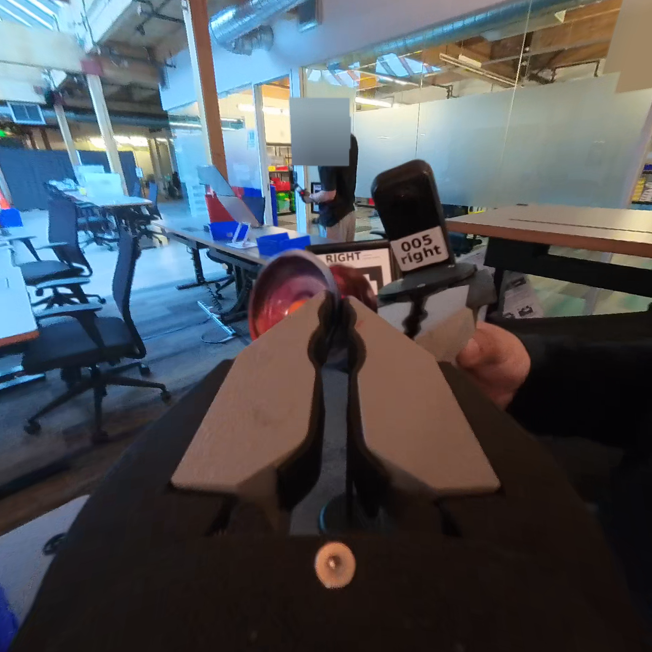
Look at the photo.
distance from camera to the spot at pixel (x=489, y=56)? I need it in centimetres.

381.5 centimetres

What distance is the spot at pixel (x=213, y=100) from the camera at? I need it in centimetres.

385.7 centimetres

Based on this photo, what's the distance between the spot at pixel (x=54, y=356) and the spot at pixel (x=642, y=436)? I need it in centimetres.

209.3 centimetres

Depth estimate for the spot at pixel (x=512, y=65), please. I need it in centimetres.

348.3 centimetres

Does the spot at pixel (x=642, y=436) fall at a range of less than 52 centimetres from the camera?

yes

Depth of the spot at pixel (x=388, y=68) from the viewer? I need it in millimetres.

3733 millimetres

